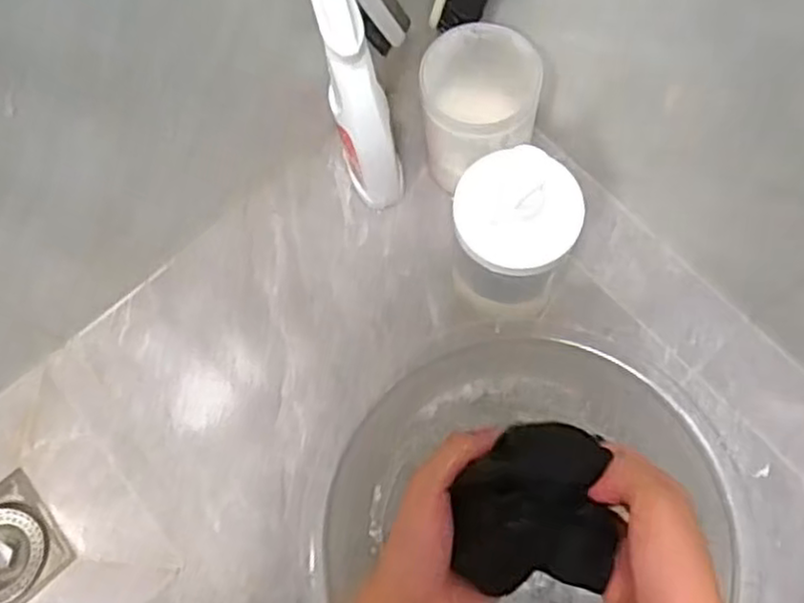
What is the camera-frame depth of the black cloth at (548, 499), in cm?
43.9
